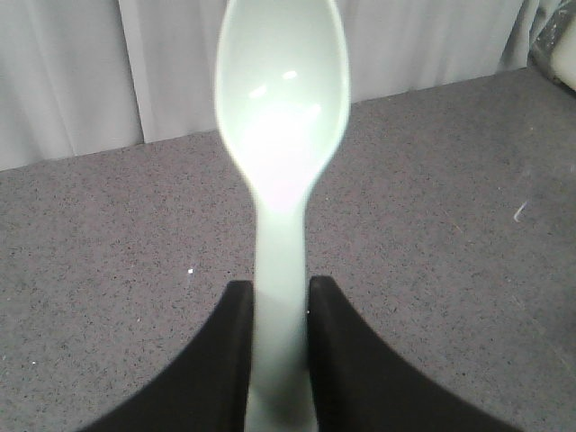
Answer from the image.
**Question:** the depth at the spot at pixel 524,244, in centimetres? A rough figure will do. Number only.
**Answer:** 62

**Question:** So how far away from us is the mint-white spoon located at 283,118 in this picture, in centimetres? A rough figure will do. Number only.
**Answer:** 14

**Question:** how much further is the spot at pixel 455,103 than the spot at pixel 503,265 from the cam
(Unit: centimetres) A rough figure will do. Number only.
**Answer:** 24

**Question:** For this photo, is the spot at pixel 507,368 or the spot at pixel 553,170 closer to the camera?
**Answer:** spot at pixel 507,368

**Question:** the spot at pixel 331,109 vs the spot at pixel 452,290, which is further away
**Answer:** spot at pixel 452,290

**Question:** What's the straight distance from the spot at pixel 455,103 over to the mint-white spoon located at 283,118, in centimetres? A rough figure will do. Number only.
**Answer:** 78

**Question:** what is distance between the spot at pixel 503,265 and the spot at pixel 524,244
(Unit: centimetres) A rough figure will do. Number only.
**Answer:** 5

